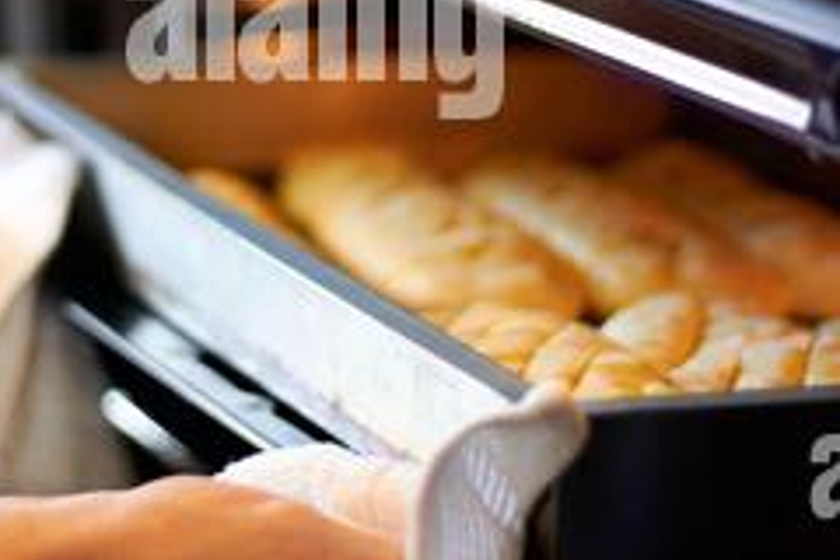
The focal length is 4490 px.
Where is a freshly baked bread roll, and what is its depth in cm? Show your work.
Location: (617, 236)
Opposite edges: (470, 173), (782, 306)
Size in the image = sqrt((782 - 470)^2 + (306 - 173)^2) = 339 px
Physical size: about 14.3 cm
Depth = focal length * physical size / size in the image = 4490 * 14.3 / 339 = 189.4 cm
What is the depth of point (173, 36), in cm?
210.0
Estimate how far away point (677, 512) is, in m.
1.456
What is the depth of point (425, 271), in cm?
183.4
